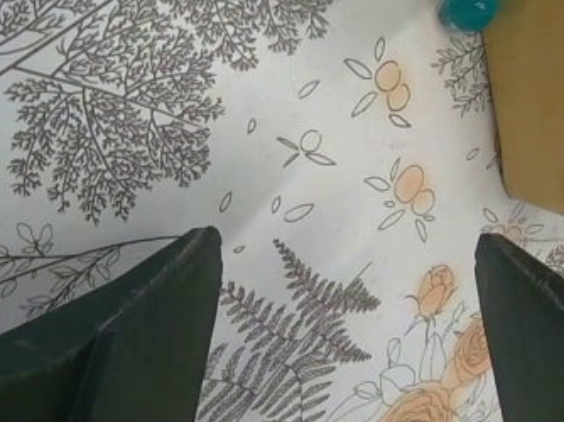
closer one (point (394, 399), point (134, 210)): point (134, 210)
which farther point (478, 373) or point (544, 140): point (478, 373)
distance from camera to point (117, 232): 167 mm
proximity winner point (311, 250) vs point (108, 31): point (108, 31)
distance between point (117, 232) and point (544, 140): 132 mm
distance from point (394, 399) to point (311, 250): 73 mm
